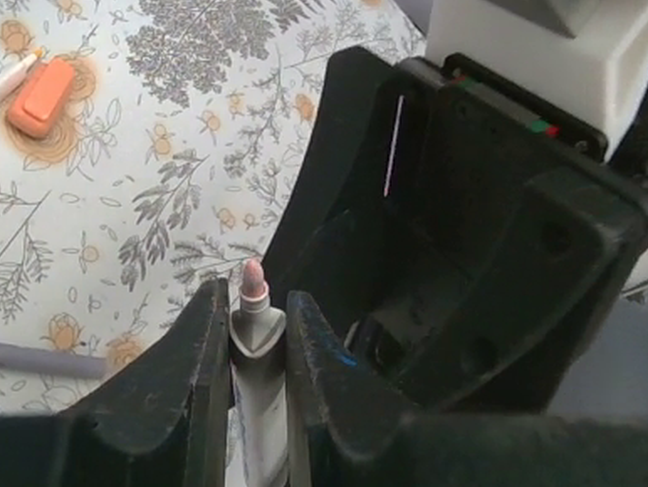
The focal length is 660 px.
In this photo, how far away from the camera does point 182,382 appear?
0.09 m

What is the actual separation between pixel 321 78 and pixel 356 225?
1.183 ft

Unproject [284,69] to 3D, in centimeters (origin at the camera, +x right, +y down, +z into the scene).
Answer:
(-3.1, -13.4, 50.5)

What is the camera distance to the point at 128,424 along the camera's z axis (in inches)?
2.83

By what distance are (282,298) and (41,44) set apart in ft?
0.89

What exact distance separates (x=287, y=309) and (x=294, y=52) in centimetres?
42.6

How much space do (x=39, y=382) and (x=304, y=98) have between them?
0.29 metres

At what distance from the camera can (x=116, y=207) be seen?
1.234 feet

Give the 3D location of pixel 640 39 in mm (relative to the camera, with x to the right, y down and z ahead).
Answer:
(66, -43, 142)

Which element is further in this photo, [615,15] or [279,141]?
[279,141]

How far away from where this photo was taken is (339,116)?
181mm

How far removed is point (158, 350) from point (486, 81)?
11.3 cm

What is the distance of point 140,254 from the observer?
14.90 inches

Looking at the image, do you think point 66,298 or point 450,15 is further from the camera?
point 66,298

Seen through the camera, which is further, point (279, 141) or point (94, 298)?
point (279, 141)

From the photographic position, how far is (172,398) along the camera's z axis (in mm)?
82

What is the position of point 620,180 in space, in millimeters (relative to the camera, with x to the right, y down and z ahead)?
(63, -14, 146)

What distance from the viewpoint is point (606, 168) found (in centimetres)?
14.9

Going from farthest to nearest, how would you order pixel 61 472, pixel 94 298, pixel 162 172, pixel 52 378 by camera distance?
1. pixel 162 172
2. pixel 94 298
3. pixel 52 378
4. pixel 61 472

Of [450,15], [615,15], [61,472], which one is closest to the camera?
[61,472]

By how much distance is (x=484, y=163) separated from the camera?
169 mm

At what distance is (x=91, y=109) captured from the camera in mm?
381

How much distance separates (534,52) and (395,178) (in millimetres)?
53
